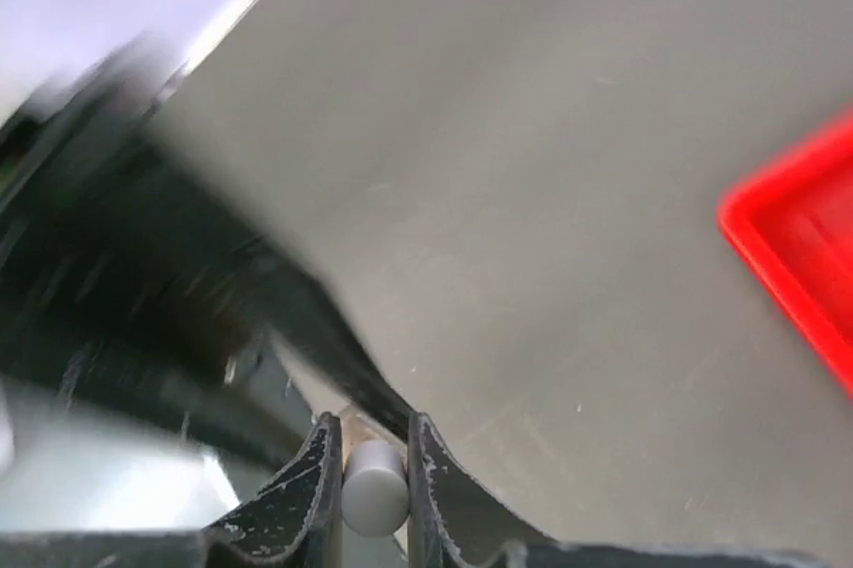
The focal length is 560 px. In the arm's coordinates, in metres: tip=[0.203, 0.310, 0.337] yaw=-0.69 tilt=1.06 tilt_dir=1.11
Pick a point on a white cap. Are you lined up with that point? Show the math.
White cap: at (375, 484)
Where the gripper would land, going straight down: (534, 425)
Error right in the picture ≈ 0.012 m (as if seen from straight overhead; perspective puts the point's pixel left of the landing spot)
Error up in the picture ≈ -0.012 m
Picture right, in the arm's axes = (cos(yaw), sin(yaw)) = (cos(-0.69), sin(-0.69)) = (0.771, -0.637)
Picture up, in the arm's axes = (-sin(yaw), cos(yaw)) = (0.637, 0.771)
Move = error right * picture right + error up * picture up = 0.012 * (0.771, -0.637) + (-0.012) * (0.637, 0.771) = (0.002, -0.017) m
New position = tip + move = (0.203, 0.310) + (0.002, -0.017) = (0.205, 0.293) m
Length of the move = sqrt(0.002^2 + (-0.017)^2) = 0.017 m
Lined up (within 0.02 m)? 0.017 < 0.02, so yes
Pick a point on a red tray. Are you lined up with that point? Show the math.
Red tray: at (787, 217)
Where the gripper would land, going straight down: (534, 425)
Error right in the picture ≈ 0.183 m
Error up in the picture ≈ 0.147 m
Picture right, in the arm's axes = (cos(yaw), sin(yaw)) = (cos(-0.69), sin(-0.69)) = (0.771, -0.637)
Picture up, in the arm's axes = (-sin(yaw), cos(yaw)) = (0.637, 0.771)
Move = error right * picture right + error up * picture up = 0.183 * (0.771, -0.637) + 0.147 * (0.637, 0.771) = (0.235, -0.003) m
New position = tip + move = (0.203, 0.310) + (0.235, -0.003) = (0.438, 0.307) m
Length of the move = sqrt(0.235^2 + (-0.003)^2) = 0.235 m
Lined up (within 0.02 m)? 0.235 >= 0.02, so no
